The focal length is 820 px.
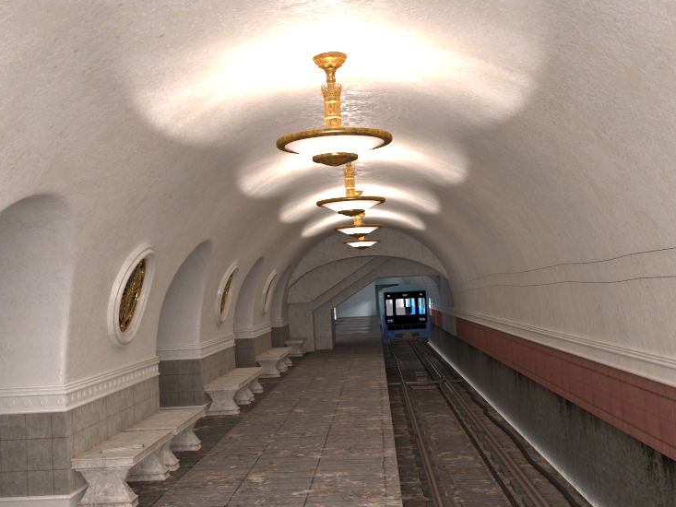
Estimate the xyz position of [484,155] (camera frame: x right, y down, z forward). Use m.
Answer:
(1.75, -1.17, 9.78)

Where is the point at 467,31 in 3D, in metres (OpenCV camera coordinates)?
(0.95, -1.64, 6.05)

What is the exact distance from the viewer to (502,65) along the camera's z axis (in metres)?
6.49

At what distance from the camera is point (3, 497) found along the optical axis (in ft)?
25.4

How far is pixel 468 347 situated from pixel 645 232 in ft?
58.7

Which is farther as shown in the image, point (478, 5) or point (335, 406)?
point (335, 406)

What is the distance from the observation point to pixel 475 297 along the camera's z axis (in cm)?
2085

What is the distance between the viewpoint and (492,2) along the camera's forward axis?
535cm

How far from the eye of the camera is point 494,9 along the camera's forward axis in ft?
17.9

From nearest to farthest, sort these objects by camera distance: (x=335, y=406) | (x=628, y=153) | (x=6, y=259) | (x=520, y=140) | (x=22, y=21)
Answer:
(x=22, y=21) < (x=628, y=153) < (x=6, y=259) < (x=520, y=140) < (x=335, y=406)

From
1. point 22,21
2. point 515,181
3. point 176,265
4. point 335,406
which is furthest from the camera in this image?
point 335,406

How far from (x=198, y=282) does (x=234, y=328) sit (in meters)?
6.33

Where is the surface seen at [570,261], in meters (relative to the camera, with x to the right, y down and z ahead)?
(2.84, 0.10, 10.02)

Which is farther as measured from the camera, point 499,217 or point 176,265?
point 499,217

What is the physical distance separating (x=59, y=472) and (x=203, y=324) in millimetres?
6367

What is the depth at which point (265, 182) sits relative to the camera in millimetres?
12217

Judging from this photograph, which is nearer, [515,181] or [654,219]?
[654,219]

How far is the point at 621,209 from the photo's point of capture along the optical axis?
7.31 metres

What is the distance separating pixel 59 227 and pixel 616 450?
6634mm

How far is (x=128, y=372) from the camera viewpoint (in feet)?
31.8

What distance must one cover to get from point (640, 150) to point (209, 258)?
8.37 m

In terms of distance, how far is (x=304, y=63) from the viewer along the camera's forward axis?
7224 millimetres

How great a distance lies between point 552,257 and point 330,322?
59.9 feet
